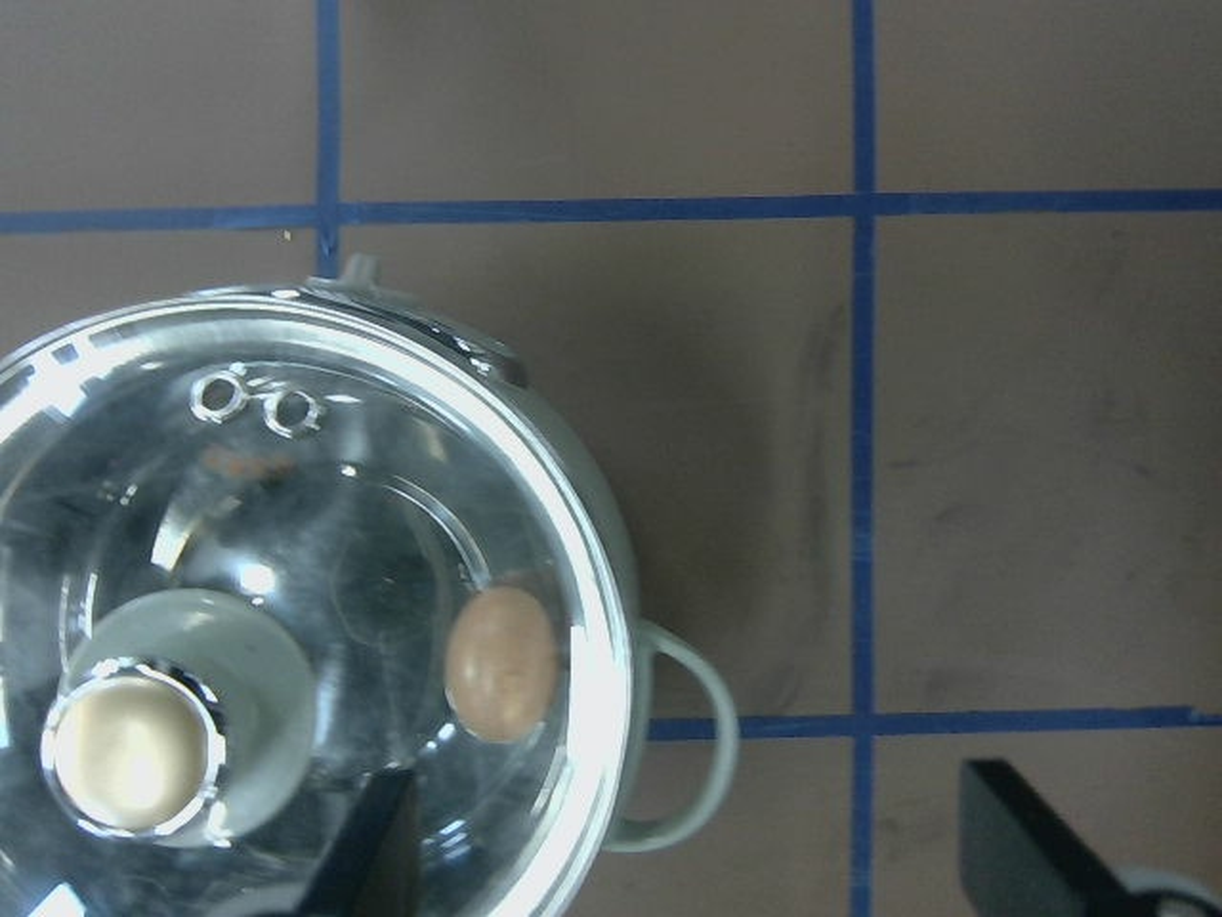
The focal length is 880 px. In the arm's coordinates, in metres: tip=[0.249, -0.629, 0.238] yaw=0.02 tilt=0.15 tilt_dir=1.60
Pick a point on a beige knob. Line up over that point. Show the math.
Beige knob: pixel (128, 744)
Spot straight below the gripper: (651, 642)
Gap right in the picture: about -0.138 m
Gap up in the picture: about -0.009 m
Picture right, in the arm's axes = (cos(yaw), sin(yaw)) = (cos(0.02), sin(0.02)) = (1.000, 0.020)
Picture up, in the arm's axes = (-sin(yaw), cos(yaw)) = (-0.020, 1.000)
Move = gap right * picture right + gap up * picture up = -0.138 * (1.000, 0.020) + (-0.009) * (-0.020, 1.000) = (-0.138, -0.012) m
Target = tip + move = (0.249, -0.629) + (-0.138, -0.012) = (0.111, -0.641) m
Length of the move = sqrt((-0.138)^2 + (-0.012)^2) = 0.139 m
Already lined up (within 0.02 m)? 0.139 >= 0.02, so no
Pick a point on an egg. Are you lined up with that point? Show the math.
Egg: pixel (503, 660)
Spot straight below the gripper: (651, 642)
Gap right in the picture: about -0.050 m
Gap up in the picture: about 0.001 m
Picture right, in the arm's axes = (cos(yaw), sin(yaw)) = (cos(0.02), sin(0.02)) = (1.000, 0.020)
Picture up, in the arm's axes = (-sin(yaw), cos(yaw)) = (-0.020, 1.000)
Move = gap right * picture right + gap up * picture up = -0.050 * (1.000, 0.020) + 0.001 * (-0.020, 1.000) = (-0.050, 0.000) m
Target = tip + move = (0.249, -0.629) + (-0.050, 0.000) = (0.199, -0.629) m
Length of the move = sqrt((-0.050)^2 + 0.000^2) = 0.050 m
Lined up (within 0.02 m)? 0.050 >= 0.02, so no
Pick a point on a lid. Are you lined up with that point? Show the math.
Lid: pixel (302, 562)
Spot straight below the gripper: (651, 642)
Gap right in the picture: about -0.127 m
Gap up in the picture: about 0.032 m
Picture right, in the arm's axes = (cos(yaw), sin(yaw)) = (cos(0.02), sin(0.02)) = (1.000, 0.020)
Picture up, in the arm's axes = (-sin(yaw), cos(yaw)) = (-0.020, 1.000)
Move = gap right * picture right + gap up * picture up = -0.127 * (1.000, 0.020) + 0.032 * (-0.020, 1.000) = (-0.128, 0.029) m
Target = tip + move = (0.249, -0.629) + (-0.128, 0.029) = (0.121, -0.600) m
Length of the move = sqrt((-0.128)^2 + 0.029^2) = 0.131 m
Lined up (within 0.02 m)? 0.131 >= 0.02, so no
